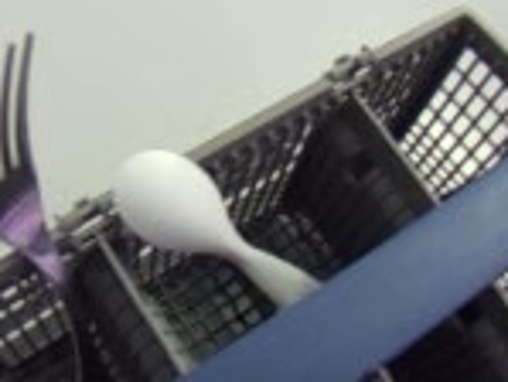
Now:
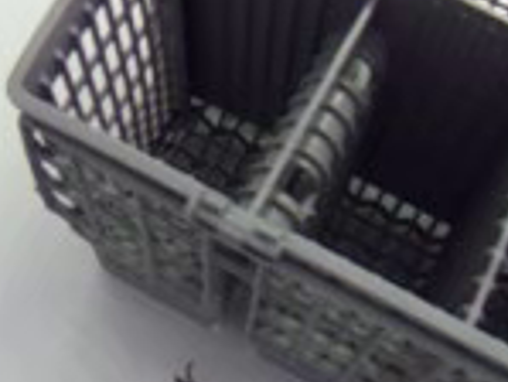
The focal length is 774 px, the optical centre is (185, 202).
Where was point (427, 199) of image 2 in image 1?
hidden
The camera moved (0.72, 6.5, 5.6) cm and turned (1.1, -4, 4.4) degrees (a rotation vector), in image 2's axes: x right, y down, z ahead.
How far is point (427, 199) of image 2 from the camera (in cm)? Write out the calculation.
Same point in image 1: hidden, so can't triangulate
Estimated depth ≈ 24.8 cm
